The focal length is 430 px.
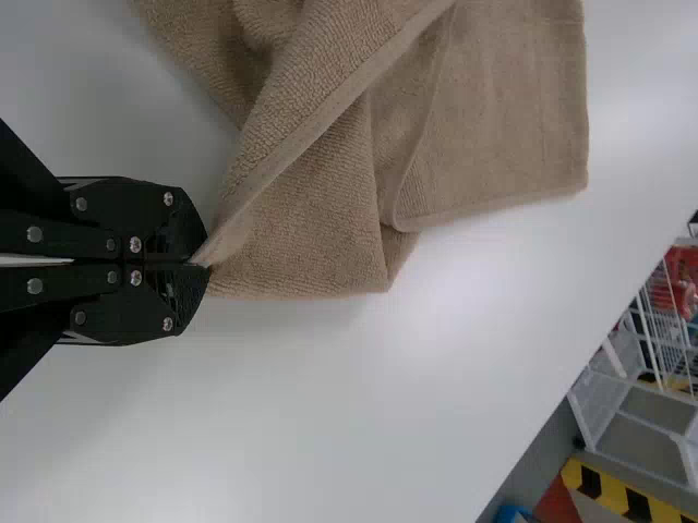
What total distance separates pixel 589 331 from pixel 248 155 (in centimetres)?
41.2

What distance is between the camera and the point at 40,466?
19.7 centimetres

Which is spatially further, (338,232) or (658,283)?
(658,283)

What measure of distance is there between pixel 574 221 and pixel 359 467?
1.000 ft

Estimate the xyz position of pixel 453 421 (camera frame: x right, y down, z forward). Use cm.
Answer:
(8.0, 13.1, 34.4)

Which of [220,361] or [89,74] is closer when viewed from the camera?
[89,74]

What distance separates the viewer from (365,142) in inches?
9.40

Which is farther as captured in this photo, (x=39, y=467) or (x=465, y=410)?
(x=465, y=410)

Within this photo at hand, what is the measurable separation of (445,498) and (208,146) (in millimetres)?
318

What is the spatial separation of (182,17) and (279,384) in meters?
0.207

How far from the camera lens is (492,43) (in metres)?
0.343

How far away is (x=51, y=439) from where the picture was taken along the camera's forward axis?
19.8 cm

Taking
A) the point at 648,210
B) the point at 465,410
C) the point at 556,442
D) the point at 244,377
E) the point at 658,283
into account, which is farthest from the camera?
the point at 556,442

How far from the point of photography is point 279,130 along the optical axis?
0.574 feet

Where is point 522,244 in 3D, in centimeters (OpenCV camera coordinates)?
(14.9, -1.3, 37.8)

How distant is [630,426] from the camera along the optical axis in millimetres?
1918

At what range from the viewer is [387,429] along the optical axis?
309 millimetres

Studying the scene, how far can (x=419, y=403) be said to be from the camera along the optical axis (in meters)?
0.324

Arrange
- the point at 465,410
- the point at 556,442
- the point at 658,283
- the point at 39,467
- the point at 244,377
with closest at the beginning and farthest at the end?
the point at 39,467 → the point at 244,377 → the point at 465,410 → the point at 658,283 → the point at 556,442

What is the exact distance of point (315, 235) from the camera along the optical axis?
9.50 inches

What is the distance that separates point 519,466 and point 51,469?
1.955 m

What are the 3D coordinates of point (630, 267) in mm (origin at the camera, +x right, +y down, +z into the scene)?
(314, 10, 484)

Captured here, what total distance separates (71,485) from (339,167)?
206 mm
